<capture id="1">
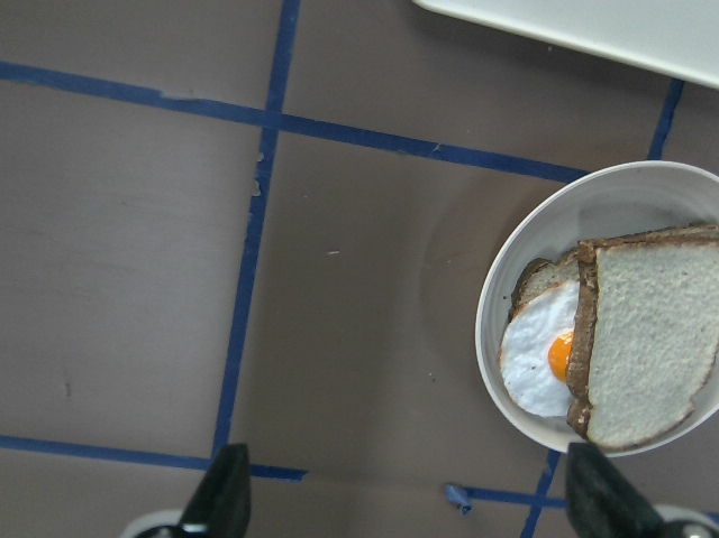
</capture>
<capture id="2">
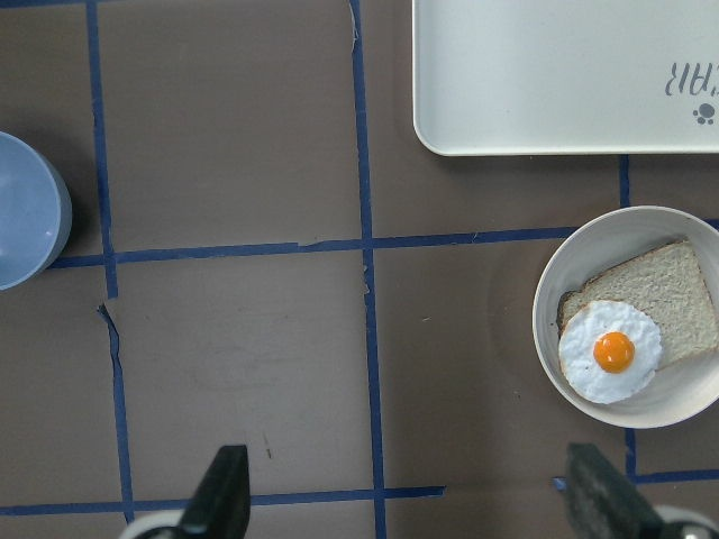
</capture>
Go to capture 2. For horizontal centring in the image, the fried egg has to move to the left.
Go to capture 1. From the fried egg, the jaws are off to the left as seen in the photo.
